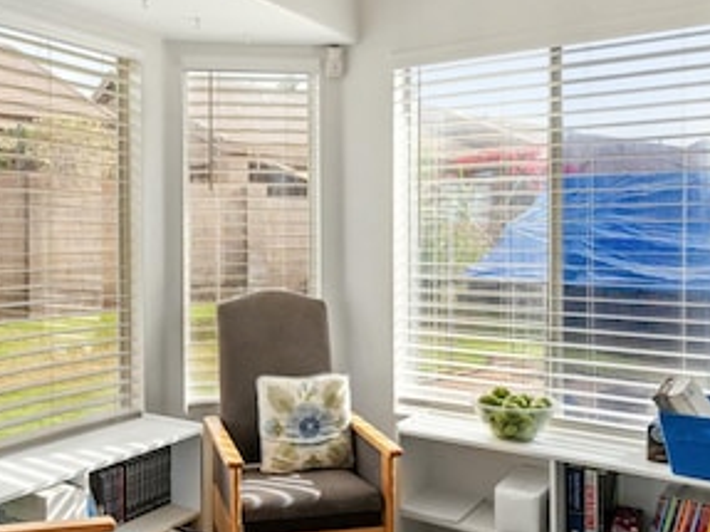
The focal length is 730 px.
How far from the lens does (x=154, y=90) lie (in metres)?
3.14

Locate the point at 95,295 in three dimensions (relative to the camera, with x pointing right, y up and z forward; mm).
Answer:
(-1084, -124, 2917)

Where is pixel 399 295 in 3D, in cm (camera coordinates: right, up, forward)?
(18, -14, 339)

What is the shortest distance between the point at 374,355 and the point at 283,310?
517mm

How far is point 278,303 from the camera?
3.17 meters

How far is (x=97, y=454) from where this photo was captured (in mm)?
2532

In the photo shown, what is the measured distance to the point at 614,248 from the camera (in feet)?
9.76

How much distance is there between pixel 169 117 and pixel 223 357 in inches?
43.3

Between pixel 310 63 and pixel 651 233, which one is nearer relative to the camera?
pixel 651 233

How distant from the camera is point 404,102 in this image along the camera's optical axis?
3376 mm

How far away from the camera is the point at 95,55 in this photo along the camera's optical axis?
2.90 metres

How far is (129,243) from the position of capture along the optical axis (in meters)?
3.07

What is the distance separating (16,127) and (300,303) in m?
1.36

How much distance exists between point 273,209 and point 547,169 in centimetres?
119

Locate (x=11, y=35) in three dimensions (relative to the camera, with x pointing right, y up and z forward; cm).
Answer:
(-126, 84, 253)

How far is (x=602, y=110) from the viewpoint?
9.78 feet

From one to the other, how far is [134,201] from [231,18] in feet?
2.82

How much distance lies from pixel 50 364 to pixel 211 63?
4.95ft

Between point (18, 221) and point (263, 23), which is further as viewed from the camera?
point (263, 23)

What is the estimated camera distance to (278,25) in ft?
10.1
